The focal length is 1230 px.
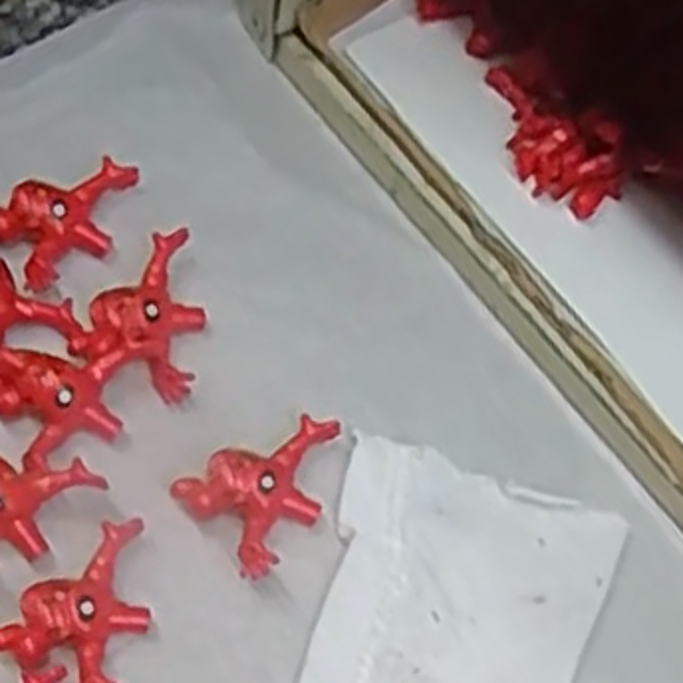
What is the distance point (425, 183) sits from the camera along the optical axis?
1.223 ft

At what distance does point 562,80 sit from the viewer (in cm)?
37.9

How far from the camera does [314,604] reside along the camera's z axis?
0.314 meters

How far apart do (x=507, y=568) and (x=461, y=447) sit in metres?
0.037

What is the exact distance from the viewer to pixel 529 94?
0.379m

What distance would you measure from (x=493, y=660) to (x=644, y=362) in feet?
0.312

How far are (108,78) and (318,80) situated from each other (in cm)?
6.5

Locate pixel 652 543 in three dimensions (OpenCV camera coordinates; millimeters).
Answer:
(84, 55, 336)

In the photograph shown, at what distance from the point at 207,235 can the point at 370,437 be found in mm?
81

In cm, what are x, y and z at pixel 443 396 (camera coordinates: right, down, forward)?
(2.9, 1.6, 35.2)

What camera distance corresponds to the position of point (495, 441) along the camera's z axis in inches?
13.59

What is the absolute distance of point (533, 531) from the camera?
33.0cm

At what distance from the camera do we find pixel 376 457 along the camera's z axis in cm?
33.7

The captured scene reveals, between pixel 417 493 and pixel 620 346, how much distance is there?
0.071 m

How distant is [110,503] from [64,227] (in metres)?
0.085

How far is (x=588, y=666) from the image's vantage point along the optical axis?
12.41 inches

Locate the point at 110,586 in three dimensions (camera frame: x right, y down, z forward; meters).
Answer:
(-0.059, 0.062, 0.305)

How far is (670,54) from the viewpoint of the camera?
1.271 feet
